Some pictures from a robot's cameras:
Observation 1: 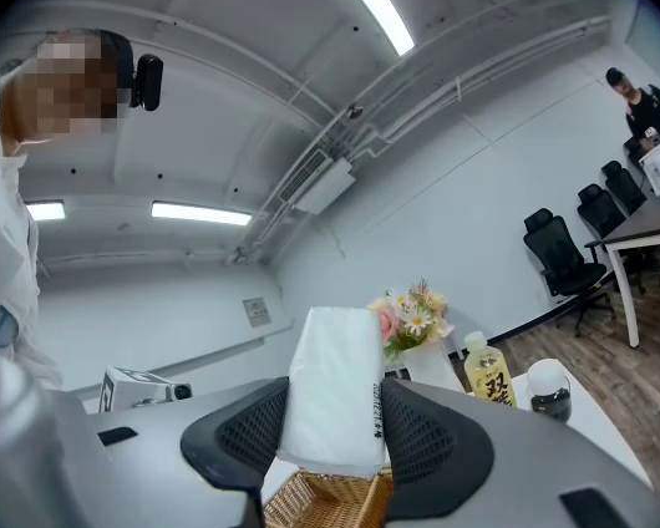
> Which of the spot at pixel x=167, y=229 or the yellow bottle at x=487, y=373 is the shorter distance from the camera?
the yellow bottle at x=487, y=373
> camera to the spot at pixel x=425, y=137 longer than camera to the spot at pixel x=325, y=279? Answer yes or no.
no
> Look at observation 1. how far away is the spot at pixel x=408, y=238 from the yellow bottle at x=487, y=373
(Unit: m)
about 2.37 metres
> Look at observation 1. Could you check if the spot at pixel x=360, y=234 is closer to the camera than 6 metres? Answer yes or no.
yes
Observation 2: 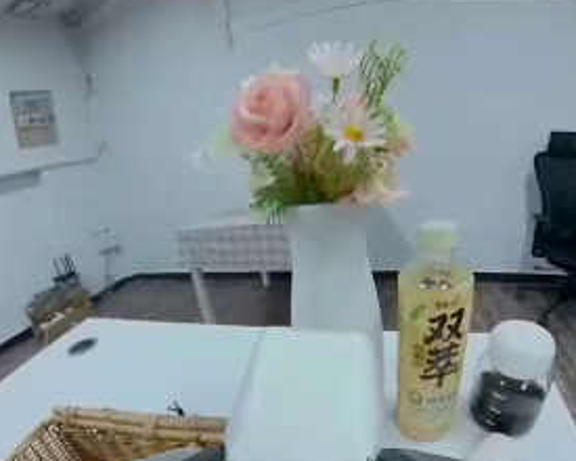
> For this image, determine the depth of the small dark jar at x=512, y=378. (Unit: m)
about 0.22 metres
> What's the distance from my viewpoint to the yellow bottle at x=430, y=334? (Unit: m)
about 0.21 metres
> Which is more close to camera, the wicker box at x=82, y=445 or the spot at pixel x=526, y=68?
the wicker box at x=82, y=445
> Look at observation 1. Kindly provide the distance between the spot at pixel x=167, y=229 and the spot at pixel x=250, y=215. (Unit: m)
about 1.32 metres
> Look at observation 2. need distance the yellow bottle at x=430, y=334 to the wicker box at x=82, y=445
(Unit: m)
about 0.33 metres
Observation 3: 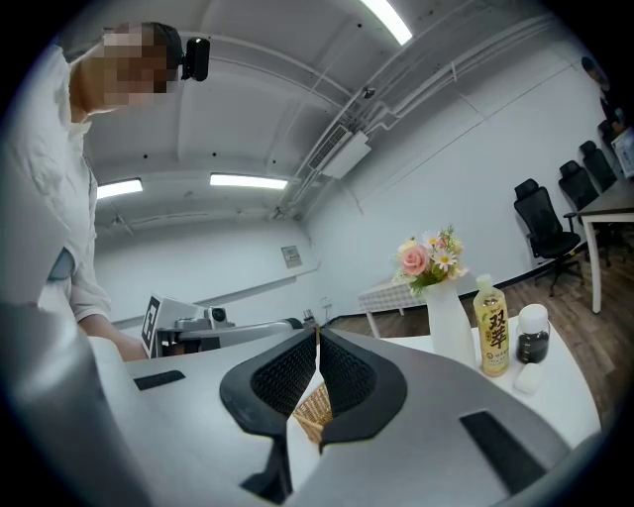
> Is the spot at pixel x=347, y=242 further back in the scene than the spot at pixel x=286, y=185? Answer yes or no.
yes
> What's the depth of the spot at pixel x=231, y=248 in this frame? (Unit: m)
about 2.68 metres
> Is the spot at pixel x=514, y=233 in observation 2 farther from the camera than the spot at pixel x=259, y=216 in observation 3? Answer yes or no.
no
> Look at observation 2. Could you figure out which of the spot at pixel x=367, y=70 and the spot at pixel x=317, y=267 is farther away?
the spot at pixel x=317, y=267
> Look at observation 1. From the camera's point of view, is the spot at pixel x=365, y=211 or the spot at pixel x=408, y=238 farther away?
the spot at pixel x=365, y=211
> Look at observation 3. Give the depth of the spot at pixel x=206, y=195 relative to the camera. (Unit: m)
about 2.24 metres
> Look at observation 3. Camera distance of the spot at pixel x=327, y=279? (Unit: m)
about 3.63 metres
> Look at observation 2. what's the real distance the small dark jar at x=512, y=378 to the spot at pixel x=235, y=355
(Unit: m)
about 0.36 metres
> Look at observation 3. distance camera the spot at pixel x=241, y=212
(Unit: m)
about 2.65 metres
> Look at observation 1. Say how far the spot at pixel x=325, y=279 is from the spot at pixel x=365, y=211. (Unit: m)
about 1.27 metres
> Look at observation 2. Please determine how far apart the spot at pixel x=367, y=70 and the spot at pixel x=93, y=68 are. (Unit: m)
about 3.81 metres
